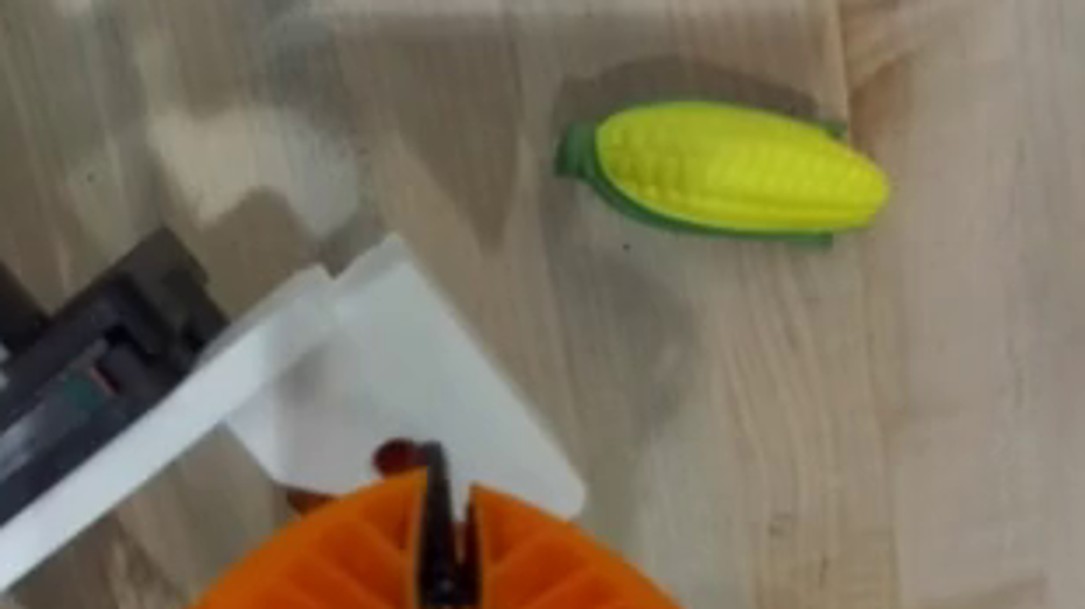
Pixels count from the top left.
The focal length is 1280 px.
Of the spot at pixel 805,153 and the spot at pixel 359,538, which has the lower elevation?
The spot at pixel 805,153.

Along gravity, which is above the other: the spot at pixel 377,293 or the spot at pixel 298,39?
The spot at pixel 377,293.

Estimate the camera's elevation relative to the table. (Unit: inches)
Around 14.6 in.

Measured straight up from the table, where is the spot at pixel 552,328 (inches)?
Around 0.0 in.

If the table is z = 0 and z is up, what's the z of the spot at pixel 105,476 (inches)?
Around 7.5 in.

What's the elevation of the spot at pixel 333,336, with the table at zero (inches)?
Around 7.0 in.

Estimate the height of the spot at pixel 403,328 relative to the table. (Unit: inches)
Around 6.9 in.

